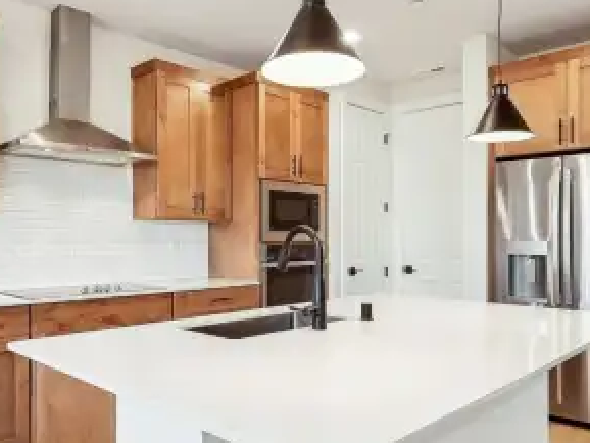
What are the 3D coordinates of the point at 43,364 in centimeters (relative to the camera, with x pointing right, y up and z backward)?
(-67, -38, -154)

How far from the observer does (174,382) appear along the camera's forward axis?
123cm

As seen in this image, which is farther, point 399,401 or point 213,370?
point 213,370

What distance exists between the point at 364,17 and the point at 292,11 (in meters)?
0.47

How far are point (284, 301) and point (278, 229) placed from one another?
527 millimetres

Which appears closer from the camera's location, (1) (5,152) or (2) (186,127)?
(1) (5,152)

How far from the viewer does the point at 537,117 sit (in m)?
3.89

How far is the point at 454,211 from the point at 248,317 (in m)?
3.30

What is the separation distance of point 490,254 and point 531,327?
214cm

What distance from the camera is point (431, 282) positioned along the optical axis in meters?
5.23

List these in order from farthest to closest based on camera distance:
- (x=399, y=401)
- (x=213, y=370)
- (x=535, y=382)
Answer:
1. (x=535, y=382)
2. (x=213, y=370)
3. (x=399, y=401)

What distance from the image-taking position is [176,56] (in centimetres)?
442

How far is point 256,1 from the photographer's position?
355 cm

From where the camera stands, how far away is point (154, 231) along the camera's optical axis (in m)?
4.16

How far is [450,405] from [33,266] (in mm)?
3085

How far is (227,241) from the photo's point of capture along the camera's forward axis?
14.2ft

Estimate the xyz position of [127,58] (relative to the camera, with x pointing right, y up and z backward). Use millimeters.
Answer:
(-1150, 1115, -4025)

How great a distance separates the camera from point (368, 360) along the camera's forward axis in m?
1.49

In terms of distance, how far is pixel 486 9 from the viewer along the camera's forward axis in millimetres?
3693

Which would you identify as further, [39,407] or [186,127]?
[186,127]

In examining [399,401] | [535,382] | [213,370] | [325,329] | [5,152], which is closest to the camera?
[399,401]

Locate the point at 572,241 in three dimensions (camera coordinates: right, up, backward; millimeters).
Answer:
(1695, -129, -3632)

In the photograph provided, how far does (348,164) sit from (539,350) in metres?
3.62
